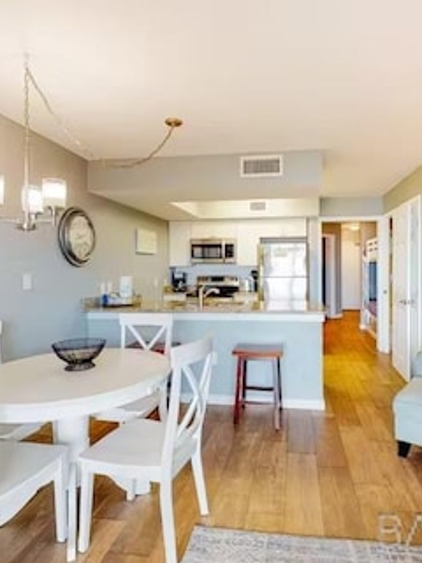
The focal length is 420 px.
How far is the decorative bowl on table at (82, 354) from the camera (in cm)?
217.2
